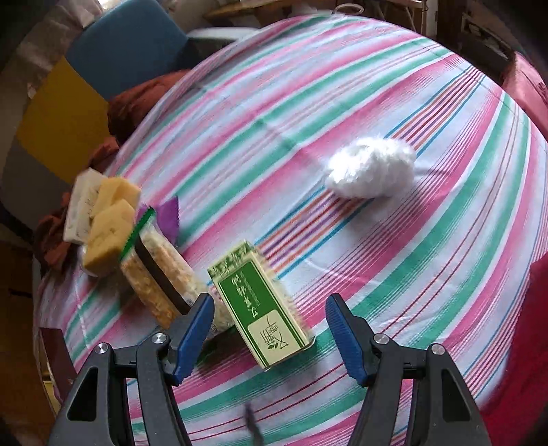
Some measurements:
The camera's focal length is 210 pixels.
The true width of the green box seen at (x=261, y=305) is 3 cm.
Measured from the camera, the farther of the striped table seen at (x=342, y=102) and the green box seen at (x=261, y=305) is the striped table.
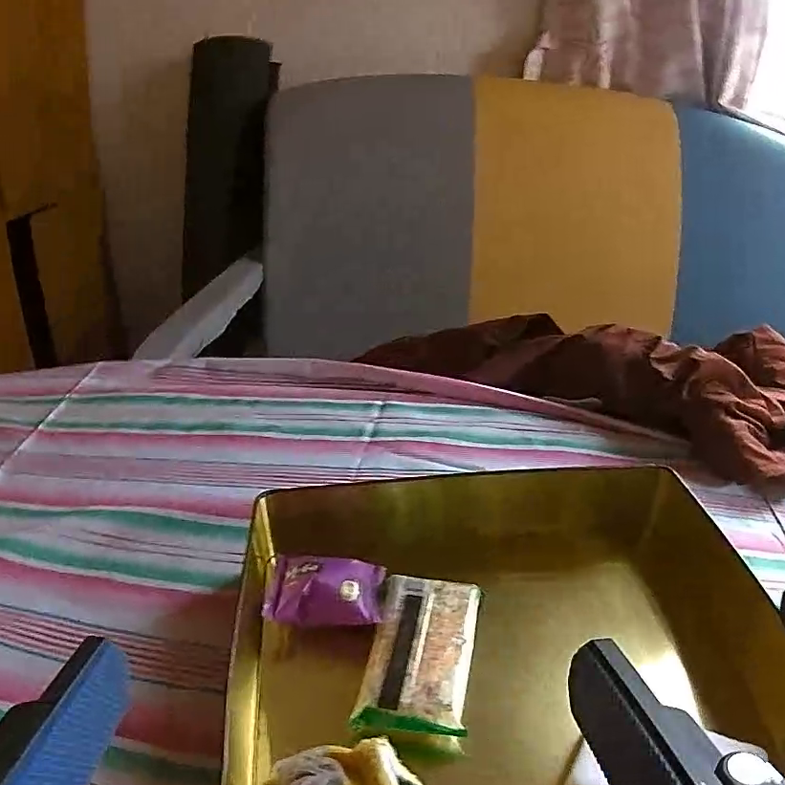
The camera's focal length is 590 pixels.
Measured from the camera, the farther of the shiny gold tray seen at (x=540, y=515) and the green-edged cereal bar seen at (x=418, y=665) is the shiny gold tray.
